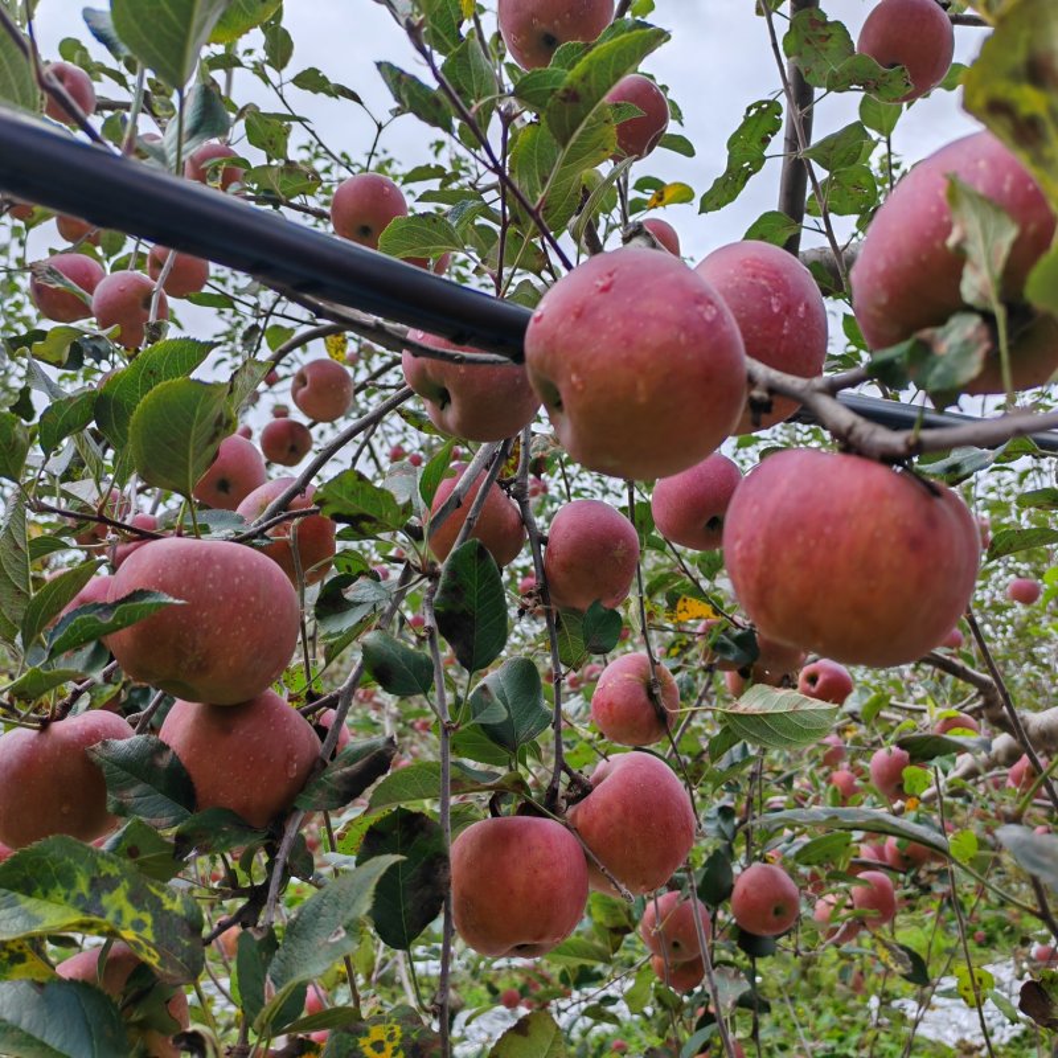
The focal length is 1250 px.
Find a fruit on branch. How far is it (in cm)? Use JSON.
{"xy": [848, 557], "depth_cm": 44.4}
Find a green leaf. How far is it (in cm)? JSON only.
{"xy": [406, 876], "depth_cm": 60.3}
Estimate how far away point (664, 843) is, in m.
0.749
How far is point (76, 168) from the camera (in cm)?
43.7
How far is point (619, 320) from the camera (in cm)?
47.5
